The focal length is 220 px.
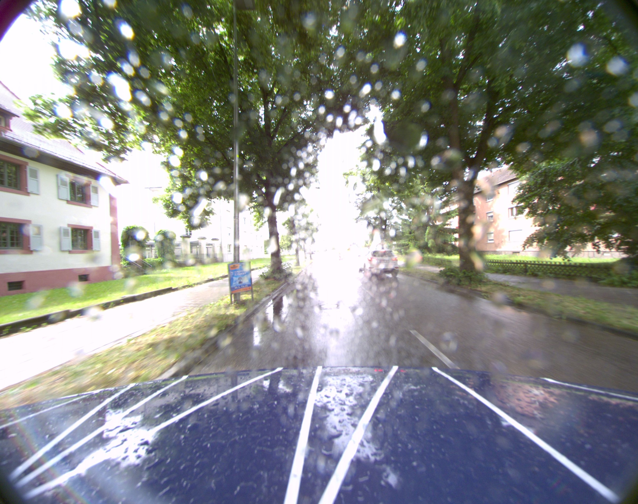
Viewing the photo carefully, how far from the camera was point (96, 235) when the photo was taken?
14874mm

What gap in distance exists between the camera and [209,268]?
22039 millimetres

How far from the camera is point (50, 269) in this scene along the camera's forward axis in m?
12.4

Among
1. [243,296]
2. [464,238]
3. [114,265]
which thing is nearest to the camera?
[243,296]

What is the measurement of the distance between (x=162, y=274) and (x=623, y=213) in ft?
85.2

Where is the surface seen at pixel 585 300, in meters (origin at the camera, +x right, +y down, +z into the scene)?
(7.55, 1.32, 6.39)

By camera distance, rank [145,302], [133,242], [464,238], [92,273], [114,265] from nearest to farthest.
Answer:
[145,302] → [464,238] → [92,273] → [114,265] → [133,242]

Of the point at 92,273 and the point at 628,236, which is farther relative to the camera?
the point at 92,273

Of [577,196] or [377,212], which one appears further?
[377,212]

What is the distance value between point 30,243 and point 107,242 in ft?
13.7

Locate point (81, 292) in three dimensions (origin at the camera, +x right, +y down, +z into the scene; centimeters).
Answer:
(-1063, 169, 999)

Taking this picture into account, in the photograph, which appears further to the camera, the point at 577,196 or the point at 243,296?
the point at 577,196

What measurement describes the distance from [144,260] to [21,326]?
15.5 metres

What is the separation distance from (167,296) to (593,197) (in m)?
18.6

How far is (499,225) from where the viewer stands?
2836cm

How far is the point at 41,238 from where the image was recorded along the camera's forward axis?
12.0 metres

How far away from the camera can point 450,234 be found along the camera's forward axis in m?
30.3

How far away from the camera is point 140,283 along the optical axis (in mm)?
12383

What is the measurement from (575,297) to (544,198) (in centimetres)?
789

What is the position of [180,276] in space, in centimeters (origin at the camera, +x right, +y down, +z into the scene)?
(-938, 151, 1503)

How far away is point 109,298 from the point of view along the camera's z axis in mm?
8553

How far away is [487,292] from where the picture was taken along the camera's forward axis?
7.63 m

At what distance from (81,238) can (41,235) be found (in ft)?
14.2
